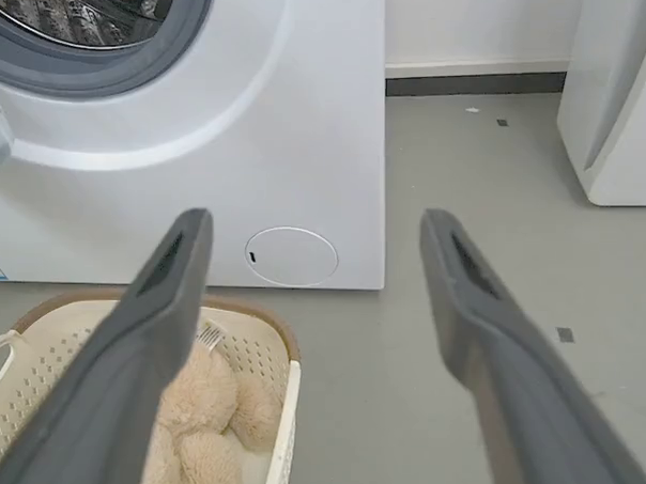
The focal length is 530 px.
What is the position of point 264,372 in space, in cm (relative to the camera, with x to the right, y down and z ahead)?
(-6.2, 13.7, 57.2)

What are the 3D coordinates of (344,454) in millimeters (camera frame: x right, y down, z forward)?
(22, 222, 575)

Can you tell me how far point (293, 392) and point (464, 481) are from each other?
22.8 cm

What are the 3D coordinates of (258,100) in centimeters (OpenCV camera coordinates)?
(-6.1, -13.3, 48.4)

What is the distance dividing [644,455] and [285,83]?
510 mm

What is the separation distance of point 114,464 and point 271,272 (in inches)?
23.82

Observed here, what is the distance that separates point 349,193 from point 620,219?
0.453 m

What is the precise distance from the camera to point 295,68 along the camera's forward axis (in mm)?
457

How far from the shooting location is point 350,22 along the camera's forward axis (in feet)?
1.382

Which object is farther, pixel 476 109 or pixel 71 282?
pixel 476 109

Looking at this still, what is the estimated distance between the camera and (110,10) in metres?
0.802

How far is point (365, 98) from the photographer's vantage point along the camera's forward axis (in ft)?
1.555

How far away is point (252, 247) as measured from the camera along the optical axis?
25.09 inches

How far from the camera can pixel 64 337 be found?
0.562m

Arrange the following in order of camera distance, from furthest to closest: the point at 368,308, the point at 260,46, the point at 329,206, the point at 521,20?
the point at 521,20 → the point at 368,308 → the point at 329,206 → the point at 260,46

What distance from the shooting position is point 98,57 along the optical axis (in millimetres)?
502

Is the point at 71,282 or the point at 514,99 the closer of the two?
the point at 71,282

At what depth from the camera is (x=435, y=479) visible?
1.813 ft

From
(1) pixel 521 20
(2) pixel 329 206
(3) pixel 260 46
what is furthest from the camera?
(1) pixel 521 20

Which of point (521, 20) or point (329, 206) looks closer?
point (329, 206)

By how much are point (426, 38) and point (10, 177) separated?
2.382 feet

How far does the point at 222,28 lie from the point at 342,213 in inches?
9.14

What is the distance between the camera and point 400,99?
1048mm
